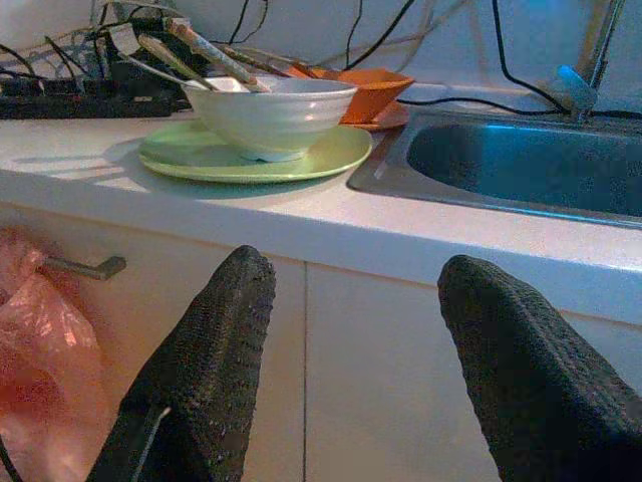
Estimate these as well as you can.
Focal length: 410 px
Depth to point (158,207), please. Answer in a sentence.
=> It's about 33.1 centimetres away.
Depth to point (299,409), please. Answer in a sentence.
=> It's about 40.7 centimetres away.
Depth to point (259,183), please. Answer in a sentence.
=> It's about 35.0 centimetres away.
